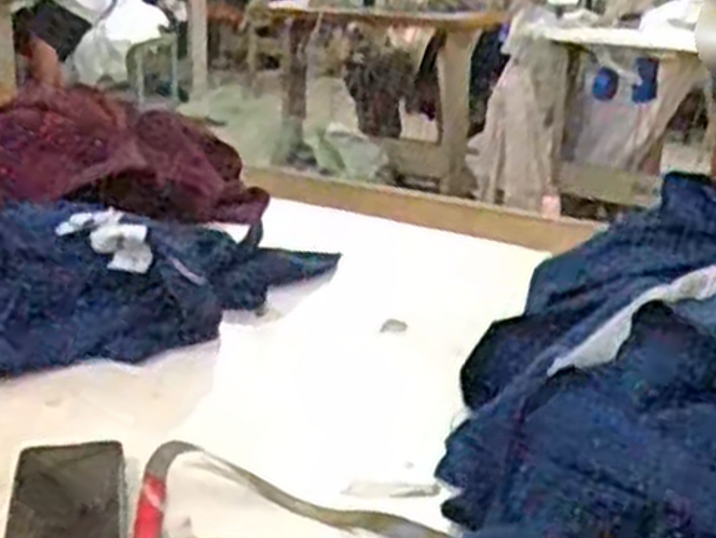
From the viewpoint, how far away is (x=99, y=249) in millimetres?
1088

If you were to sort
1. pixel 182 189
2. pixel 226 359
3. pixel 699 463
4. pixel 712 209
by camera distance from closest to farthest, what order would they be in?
pixel 699 463 → pixel 712 209 → pixel 226 359 → pixel 182 189

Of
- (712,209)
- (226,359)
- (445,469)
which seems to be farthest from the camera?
(226,359)

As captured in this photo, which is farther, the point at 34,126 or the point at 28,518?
the point at 34,126

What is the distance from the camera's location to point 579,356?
824 mm

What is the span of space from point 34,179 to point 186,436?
0.424 m

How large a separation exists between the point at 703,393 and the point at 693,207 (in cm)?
28.8

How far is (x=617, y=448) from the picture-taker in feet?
2.297

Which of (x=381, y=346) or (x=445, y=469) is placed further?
(x=381, y=346)

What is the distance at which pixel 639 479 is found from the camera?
0.680 meters

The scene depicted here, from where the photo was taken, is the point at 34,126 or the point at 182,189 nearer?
the point at 34,126

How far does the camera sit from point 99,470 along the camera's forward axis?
32.03 inches

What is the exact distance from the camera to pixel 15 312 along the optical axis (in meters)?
1.040

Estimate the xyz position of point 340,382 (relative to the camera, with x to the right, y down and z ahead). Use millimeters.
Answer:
(-16, 102, 1027)

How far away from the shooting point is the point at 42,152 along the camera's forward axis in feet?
4.048

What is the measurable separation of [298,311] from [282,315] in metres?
0.018

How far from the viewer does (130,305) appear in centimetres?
106.6

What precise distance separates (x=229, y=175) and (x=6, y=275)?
0.518 meters

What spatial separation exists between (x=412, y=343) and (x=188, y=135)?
562mm

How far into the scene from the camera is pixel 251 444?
89.3 centimetres

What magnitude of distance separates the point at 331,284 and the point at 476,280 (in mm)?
160

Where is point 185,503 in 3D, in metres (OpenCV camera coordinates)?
(-0.121, 0.163, 0.787)

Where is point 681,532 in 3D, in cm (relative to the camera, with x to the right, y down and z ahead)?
(18.1, 14.8, 64.7)
